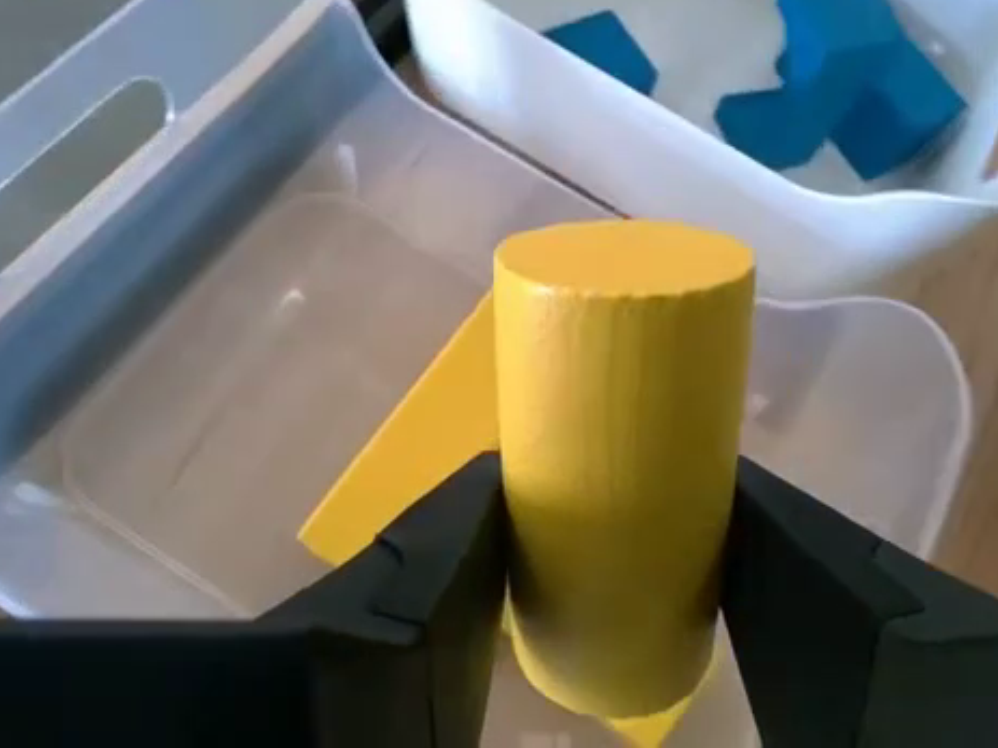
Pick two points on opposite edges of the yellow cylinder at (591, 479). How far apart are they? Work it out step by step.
Actual size ~ 2.9 cm
Endpoints: (501, 473), (733, 490)
Apparent size = sqrt((733 - 501)**2 + (490 - 473)**2) = 233 px
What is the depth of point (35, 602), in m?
0.175
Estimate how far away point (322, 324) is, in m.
0.210
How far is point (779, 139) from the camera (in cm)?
24.2
